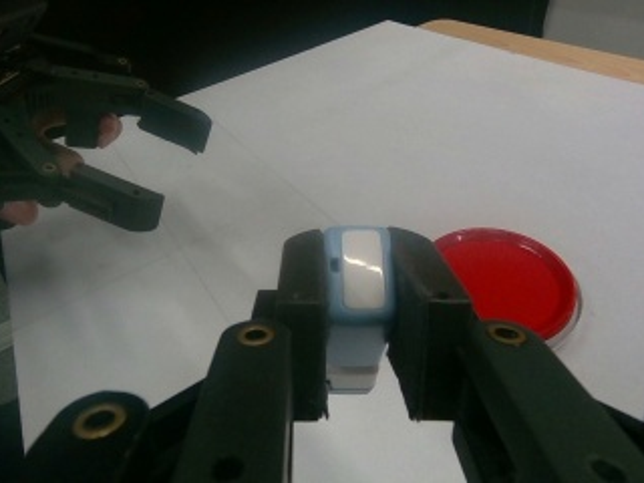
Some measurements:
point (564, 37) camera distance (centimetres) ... 153
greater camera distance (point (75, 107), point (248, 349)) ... point (75, 107)
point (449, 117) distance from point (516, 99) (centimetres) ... 6
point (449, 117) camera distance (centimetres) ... 37
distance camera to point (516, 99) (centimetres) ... 38
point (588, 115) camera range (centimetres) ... 34
